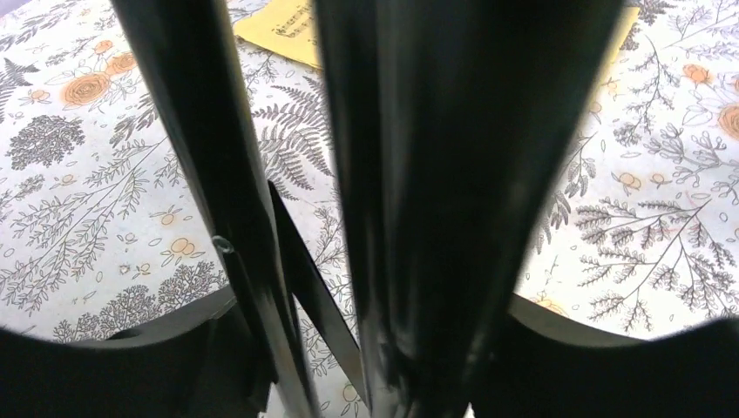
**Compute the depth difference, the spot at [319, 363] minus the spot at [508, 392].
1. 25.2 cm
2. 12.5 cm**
2

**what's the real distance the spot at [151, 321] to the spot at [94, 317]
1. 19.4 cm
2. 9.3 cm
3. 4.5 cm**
1

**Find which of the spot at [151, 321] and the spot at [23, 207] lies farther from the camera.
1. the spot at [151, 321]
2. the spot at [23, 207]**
2

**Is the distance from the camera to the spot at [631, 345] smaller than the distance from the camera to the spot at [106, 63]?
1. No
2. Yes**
2

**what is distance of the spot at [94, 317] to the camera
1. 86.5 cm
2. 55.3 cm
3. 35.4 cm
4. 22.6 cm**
4

